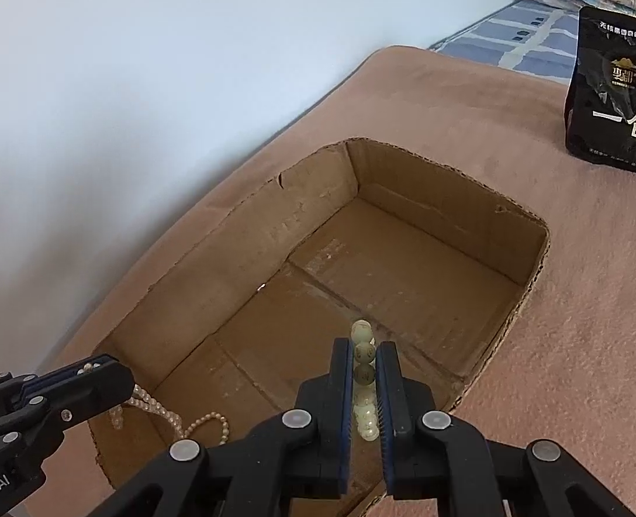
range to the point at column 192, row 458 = 2.6 inches
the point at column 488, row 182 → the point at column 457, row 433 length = 10.2 inches
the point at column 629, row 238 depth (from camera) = 8.0 inches
